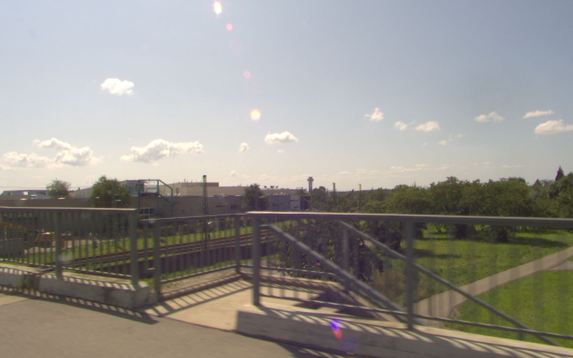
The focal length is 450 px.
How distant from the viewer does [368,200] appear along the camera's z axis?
68.8 m

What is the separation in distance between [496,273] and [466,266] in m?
3.51

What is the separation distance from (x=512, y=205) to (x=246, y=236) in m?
79.5

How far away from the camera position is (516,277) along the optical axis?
48199 mm

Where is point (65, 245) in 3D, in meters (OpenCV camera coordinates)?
(-2.97, 0.86, 5.99)

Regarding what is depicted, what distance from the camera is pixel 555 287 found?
4199 centimetres

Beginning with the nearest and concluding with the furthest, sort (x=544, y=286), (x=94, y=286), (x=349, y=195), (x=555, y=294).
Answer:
(x=349, y=195)
(x=555, y=294)
(x=544, y=286)
(x=94, y=286)

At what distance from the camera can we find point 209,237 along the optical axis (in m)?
6.49

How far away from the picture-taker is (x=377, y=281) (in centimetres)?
3808

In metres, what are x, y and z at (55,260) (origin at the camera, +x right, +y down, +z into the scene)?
(-3.21, 1.09, 6.18)

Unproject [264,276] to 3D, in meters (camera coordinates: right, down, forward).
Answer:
(-2.51, 10.59, 50.13)

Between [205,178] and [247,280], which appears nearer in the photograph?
[247,280]

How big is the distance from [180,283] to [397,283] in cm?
2214

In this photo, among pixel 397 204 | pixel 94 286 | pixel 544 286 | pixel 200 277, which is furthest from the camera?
pixel 397 204

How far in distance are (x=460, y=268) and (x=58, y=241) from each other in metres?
50.4

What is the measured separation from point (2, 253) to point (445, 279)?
4438 cm

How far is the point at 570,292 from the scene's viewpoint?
39.3 m

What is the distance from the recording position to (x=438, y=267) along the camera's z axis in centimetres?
5000

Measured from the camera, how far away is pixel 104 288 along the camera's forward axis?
4319 centimetres

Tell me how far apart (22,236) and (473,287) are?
43.6 metres

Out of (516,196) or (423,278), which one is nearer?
(423,278)

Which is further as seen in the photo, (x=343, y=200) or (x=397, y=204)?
(x=397, y=204)

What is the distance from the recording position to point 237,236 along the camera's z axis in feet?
23.3
